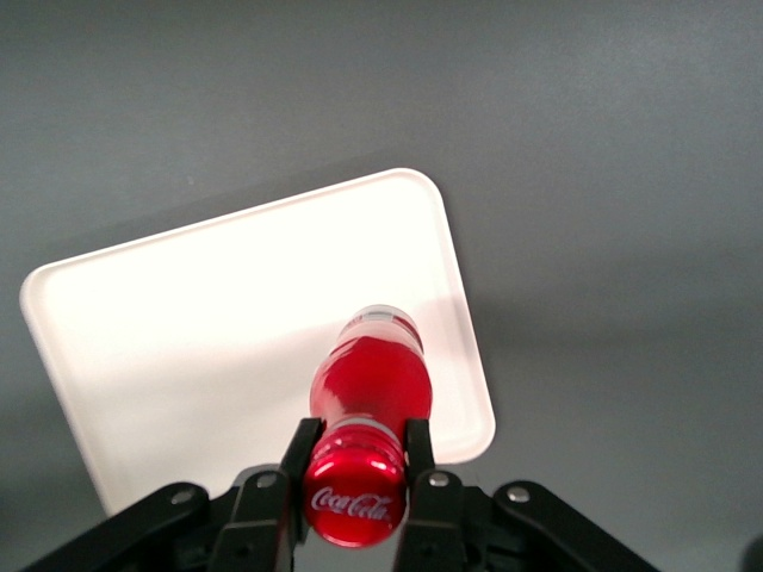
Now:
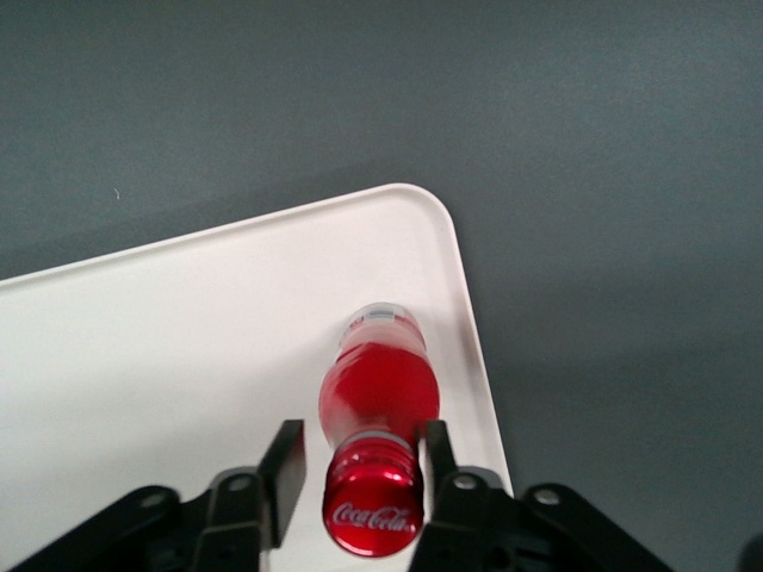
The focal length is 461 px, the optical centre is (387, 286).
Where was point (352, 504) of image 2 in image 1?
moved
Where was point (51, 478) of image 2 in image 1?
[152, 389]
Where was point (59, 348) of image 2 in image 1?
[153, 295]
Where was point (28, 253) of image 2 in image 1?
[129, 226]
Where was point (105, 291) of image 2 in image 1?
[185, 253]
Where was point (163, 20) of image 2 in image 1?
[221, 49]
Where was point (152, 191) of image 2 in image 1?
[216, 178]
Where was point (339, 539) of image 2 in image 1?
moved
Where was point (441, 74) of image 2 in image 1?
[430, 83]
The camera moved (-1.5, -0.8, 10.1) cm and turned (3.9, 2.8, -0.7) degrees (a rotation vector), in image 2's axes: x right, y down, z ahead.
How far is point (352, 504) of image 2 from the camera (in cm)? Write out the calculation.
Match in image 1: it moved, so can't triangulate
Estimated depth: about 11.9 cm
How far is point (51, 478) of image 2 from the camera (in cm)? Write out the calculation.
Match in image 1: (152, 389)
Lens distortion: small
Without the rotation = (152, 389) rotated by (-3.9, -2.8, 0.7) degrees = (117, 423)
Disparity in x = 117 - 51 = 66 px
Pixels from centre = 117 - 387 = -270 px
Depth = (focal length * move right - pixels from centre * move ahead) / disparity = (461 * (-1.5) - (-270) * 10.1) / 66 = (-691.5 - (-2727)) / 66 = 2035.5 / 66 = 30.8 cm
